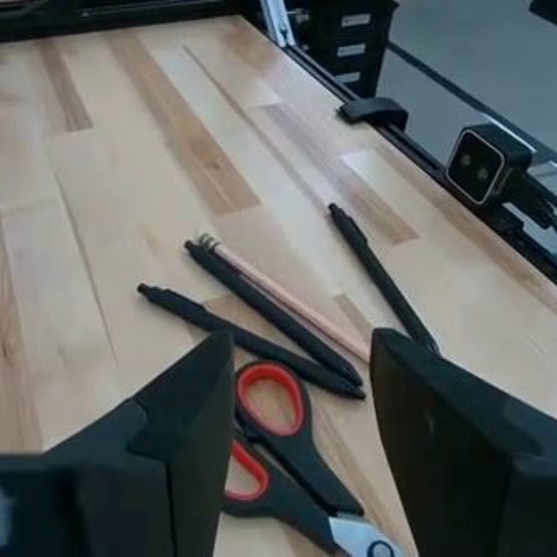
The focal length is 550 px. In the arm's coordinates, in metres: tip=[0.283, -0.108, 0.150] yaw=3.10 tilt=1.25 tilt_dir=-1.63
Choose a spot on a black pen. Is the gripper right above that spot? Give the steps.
Black pen: at (205, 257)
Going straight down, the gripper lands: below the image
Error right in the image ~ -0.040 m
Error up in the image ~ 0.198 m
Image right, in the arm's axes = (cos(yaw), sin(yaw)) = (cos(3.10), sin(3.10)) = (-0.999, 0.042)
Image up, in the arm's axes = (-sin(yaw), cos(yaw)) = (-0.042, -0.999)
Move = error right * image right + error up * image up = -0.040 * (-0.999, 0.042) + 0.198 * (-0.042, -0.999) = (0.032, -0.199) m
Goal = tip + move = (0.283, -0.108) + (0.032, -0.199) = (0.315, -0.307) m
Length of the move = sqrt(0.032**2 + (-0.199)**2) = 0.202 m
Lined up (within 0.02 m)? 0.202 >= 0.02, so no
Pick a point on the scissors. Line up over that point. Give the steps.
Scissors: at (309, 504)
Going straight down, the gripper lands: below the image
Error right in the image ~ 0.016 m
Error up in the image ~ 0.043 m
Image right, in the arm's axes = (cos(yaw), sin(yaw)) = (cos(3.10), sin(3.10)) = (-0.999, 0.042)
Image up, in the arm's axes = (-sin(yaw), cos(yaw)) = (-0.042, -0.999)
Move = error right * image right + error up * image up = 0.016 * (-0.999, 0.042) + 0.043 * (-0.042, -0.999) = (-0.018, -0.042) m
Goal = tip + move = (0.283, -0.108) + (-0.018, -0.042) = (0.265, -0.150) m
Length of the move = sqrt((-0.018)**2 + (-0.042)**2) = 0.046 m
Lined up before moving (within 0.02 m)? 0.046 >= 0.02, so no
